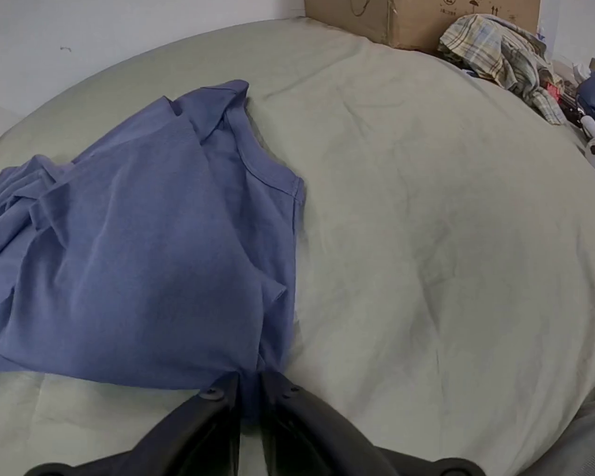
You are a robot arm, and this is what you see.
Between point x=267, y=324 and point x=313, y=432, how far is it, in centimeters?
6.9

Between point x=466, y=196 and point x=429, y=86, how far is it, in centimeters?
22.5

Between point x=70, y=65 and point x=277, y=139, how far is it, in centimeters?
112.6

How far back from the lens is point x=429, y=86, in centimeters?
30.9

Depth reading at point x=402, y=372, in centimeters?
11.5

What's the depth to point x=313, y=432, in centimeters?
6.0

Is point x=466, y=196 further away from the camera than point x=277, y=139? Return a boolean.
false

